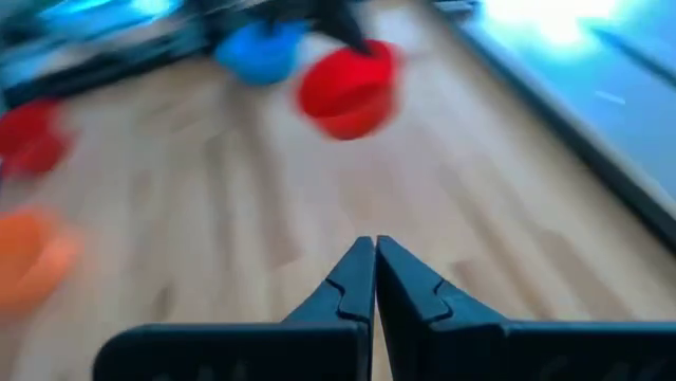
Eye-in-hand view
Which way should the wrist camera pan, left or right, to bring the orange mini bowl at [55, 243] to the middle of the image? left
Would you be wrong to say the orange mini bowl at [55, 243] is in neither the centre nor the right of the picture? no
